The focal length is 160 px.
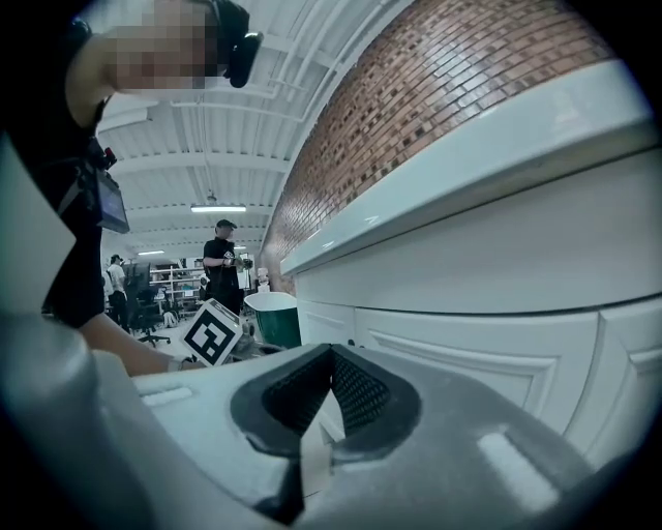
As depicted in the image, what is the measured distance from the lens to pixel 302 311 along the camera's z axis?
0.514 m

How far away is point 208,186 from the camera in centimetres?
247.0

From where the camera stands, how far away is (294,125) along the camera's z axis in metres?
1.753

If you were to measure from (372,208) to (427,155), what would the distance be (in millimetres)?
74

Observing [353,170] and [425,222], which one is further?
[353,170]

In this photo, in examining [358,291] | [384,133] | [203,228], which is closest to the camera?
[358,291]

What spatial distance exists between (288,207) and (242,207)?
137.8 cm

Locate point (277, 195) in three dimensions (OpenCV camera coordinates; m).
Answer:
(-1.119, -1.419, 2.920)

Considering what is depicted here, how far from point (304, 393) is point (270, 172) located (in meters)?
3.313

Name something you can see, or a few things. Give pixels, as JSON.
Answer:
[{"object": "person", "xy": [221, 259]}]

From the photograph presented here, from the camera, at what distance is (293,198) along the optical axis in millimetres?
2060

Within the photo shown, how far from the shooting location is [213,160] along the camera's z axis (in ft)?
6.048

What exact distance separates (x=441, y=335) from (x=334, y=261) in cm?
22.7

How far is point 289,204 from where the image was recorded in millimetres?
2232

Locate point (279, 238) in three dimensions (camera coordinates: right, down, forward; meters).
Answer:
(-0.989, -0.493, 2.806)

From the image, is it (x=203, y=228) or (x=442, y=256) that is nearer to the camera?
(x=442, y=256)

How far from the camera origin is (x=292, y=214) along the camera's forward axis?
6.883 ft

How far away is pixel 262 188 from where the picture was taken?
302.0 cm
